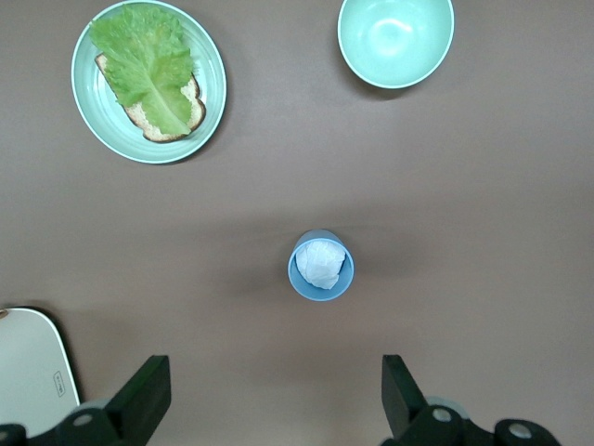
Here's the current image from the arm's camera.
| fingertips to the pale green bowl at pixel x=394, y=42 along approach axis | 12.4 inches |
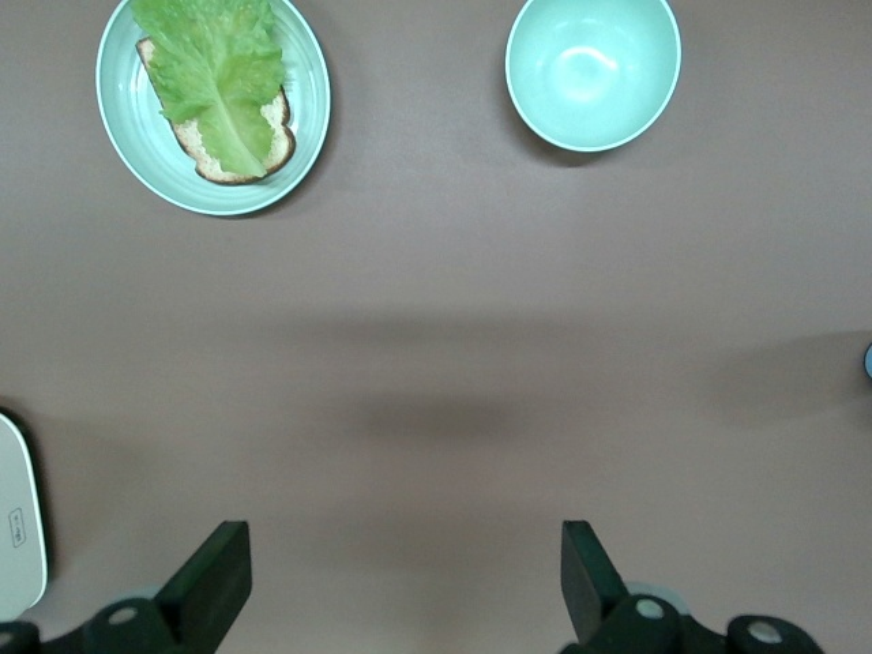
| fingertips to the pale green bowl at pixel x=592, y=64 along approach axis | 11.9 inches |
